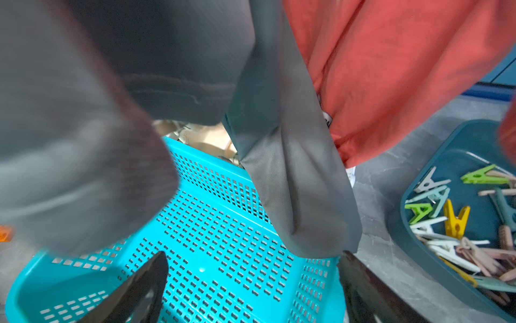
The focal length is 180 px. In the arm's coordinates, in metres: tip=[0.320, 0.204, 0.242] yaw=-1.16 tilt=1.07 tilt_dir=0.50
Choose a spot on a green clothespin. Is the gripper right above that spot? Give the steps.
Green clothespin: at (422, 209)
Where the gripper would land: (275, 281)
Gap right in the image: about 0.238 m
Gap up in the image: about 0.091 m
Image right, in the arm's axes = (cos(yaw), sin(yaw)) = (cos(-1.16), sin(-1.16)) = (0.399, -0.917)
Image up, in the arm's axes = (-sin(yaw), cos(yaw)) = (0.917, 0.399)
Move = gap right * image right + gap up * image up = 0.238 * (0.399, -0.917) + 0.091 * (0.917, 0.399) = (0.178, -0.182) m
Target = tip + move = (0.320, 0.204) + (0.178, -0.182) = (0.498, 0.022) m
Length of the move = sqrt(0.178^2 + (-0.182)^2) = 0.255 m
Lined up (within 0.02 m)? 0.255 >= 0.02, so no
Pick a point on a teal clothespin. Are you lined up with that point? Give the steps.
Teal clothespin: at (434, 193)
Where the gripper would land: (275, 281)
Gap right in the image: about 0.257 m
Gap up in the image: about 0.110 m
Image right, in the arm's axes = (cos(yaw), sin(yaw)) = (cos(-1.16), sin(-1.16)) = (0.399, -0.917)
Image up, in the arm's axes = (-sin(yaw), cos(yaw)) = (0.917, 0.399)
Move = gap right * image right + gap up * image up = 0.257 * (0.399, -0.917) + 0.110 * (0.917, 0.399) = (0.203, -0.192) m
Target = tip + move = (0.320, 0.204) + (0.203, -0.192) = (0.523, 0.012) m
Length of the move = sqrt(0.203^2 + (-0.192)^2) = 0.279 m
Lined up (within 0.02 m)? 0.279 >= 0.02, so no
